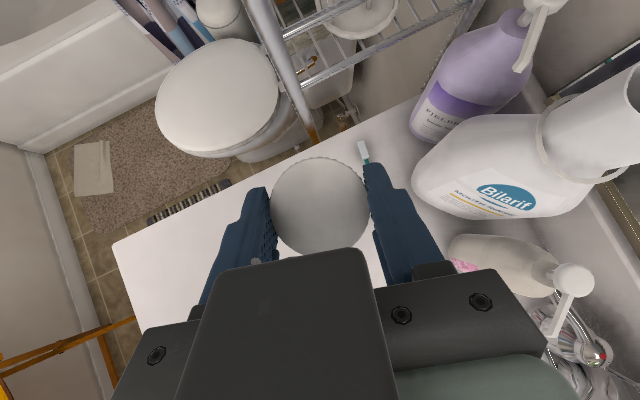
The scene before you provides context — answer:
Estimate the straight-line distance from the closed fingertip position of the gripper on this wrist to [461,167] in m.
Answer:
0.135

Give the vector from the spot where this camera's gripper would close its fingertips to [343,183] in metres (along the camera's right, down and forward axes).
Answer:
(0.013, -0.006, -0.013)

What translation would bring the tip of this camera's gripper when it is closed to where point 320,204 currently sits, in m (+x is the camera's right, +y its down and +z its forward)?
(0.001, 0.005, -0.011)

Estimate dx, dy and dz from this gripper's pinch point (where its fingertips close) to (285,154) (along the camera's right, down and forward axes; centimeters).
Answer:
(-16.1, -21.1, 115.7)

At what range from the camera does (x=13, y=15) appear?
140.2 cm

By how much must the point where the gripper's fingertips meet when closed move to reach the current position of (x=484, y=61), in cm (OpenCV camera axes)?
(12.7, -10.4, 5.6)

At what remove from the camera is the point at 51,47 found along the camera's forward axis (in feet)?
3.315

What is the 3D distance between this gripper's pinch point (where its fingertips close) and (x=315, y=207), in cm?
1.2

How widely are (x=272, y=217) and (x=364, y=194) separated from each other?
0.050 meters

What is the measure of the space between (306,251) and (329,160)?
5.0 cm

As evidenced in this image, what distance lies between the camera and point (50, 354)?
3.039 ft

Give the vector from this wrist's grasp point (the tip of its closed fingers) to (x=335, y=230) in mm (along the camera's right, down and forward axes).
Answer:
(9, 18, -10)

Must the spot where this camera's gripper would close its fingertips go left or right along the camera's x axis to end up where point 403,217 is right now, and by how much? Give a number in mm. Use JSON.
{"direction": "right", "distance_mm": 33}

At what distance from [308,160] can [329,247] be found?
0.155 ft

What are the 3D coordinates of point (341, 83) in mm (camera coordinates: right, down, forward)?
(62, -337, 810)

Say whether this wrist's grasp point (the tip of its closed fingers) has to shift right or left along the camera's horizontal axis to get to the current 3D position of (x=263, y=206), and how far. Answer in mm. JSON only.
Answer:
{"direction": "left", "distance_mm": 28}

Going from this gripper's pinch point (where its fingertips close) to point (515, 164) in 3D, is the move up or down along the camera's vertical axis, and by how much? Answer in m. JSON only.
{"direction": "up", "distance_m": 0.022}

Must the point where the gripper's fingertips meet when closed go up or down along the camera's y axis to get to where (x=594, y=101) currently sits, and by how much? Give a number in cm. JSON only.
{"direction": "up", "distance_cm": 4.3}

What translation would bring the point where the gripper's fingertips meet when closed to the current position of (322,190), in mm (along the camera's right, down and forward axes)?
(2, -3, -11)

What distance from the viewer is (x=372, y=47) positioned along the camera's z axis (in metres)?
0.281
